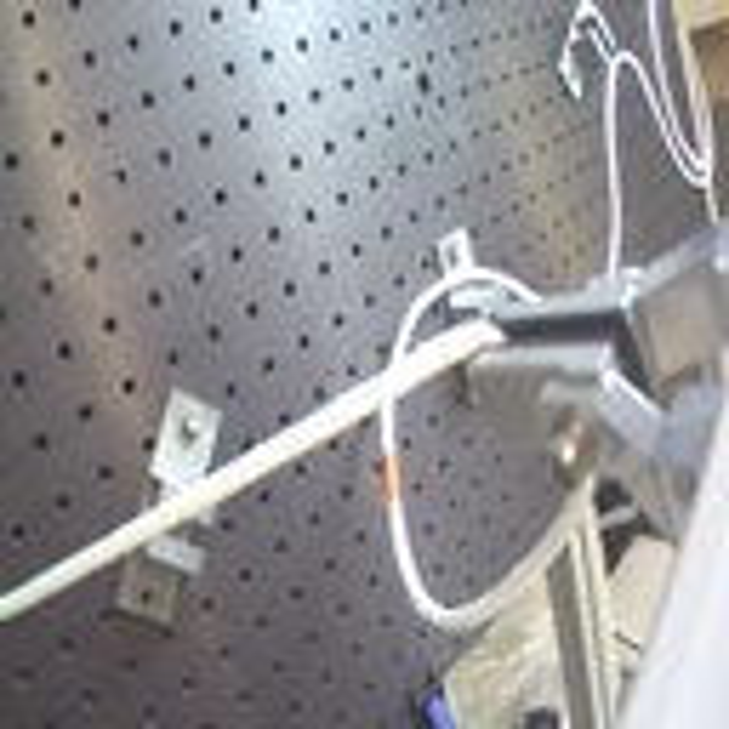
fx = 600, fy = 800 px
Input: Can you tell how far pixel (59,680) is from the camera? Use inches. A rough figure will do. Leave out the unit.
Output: 10
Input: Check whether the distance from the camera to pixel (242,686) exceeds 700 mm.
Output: No.
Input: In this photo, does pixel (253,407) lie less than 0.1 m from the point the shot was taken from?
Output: No.
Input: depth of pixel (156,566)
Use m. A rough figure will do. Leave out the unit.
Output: 0.28
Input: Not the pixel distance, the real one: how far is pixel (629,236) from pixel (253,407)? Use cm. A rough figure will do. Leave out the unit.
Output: 41
